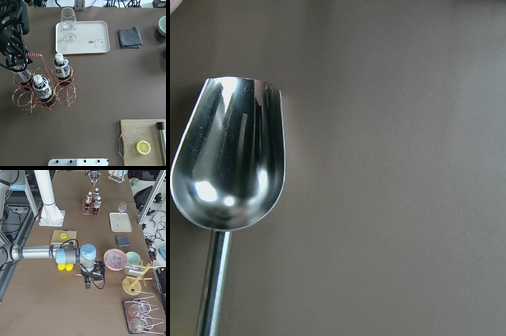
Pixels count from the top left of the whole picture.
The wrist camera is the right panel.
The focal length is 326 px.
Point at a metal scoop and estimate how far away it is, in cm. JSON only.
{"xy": [230, 174], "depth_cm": 30.4}
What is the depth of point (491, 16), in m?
0.345
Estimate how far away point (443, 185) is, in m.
0.345
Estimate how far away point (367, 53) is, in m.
0.334
